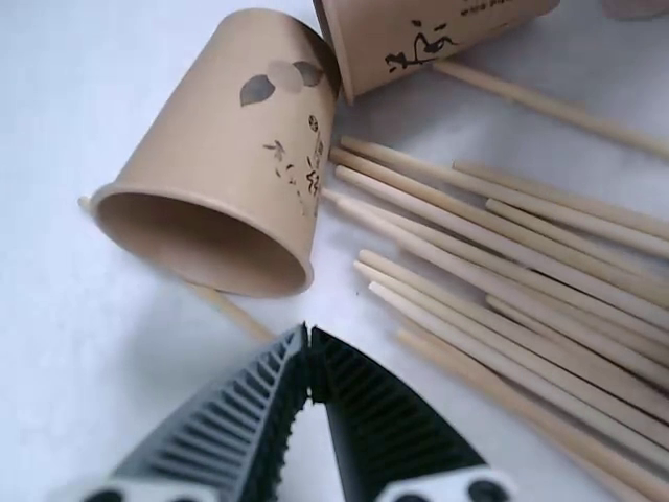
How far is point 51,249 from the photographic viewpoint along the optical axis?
0.202 meters

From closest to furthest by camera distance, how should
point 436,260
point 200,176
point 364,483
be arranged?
point 364,483
point 200,176
point 436,260

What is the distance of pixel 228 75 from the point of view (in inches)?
5.29

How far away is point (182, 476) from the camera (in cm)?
8.1

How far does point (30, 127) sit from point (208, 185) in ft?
0.523

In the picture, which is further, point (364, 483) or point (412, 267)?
point (412, 267)

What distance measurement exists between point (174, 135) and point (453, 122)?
0.098 meters

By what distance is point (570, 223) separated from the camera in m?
0.150

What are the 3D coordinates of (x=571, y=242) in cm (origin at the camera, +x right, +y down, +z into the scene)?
(7.6, -0.1, 14.7)

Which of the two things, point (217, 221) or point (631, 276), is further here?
point (217, 221)

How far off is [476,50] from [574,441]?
134 mm

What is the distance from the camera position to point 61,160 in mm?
214

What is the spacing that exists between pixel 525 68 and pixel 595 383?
0.351 feet

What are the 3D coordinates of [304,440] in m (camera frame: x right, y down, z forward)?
(-0.006, 0.063, 0.154)

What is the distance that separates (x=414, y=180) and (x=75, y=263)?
5.51 inches

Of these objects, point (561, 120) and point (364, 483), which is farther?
point (561, 120)

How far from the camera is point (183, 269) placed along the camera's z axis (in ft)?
0.555

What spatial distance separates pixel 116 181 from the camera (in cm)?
12.7

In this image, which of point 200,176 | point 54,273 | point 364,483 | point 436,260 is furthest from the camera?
point 54,273

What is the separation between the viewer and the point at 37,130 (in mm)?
223

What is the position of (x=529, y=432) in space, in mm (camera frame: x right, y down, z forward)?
(60, 55, 140)

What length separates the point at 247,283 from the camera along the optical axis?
0.167 m

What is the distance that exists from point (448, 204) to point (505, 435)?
0.241 ft
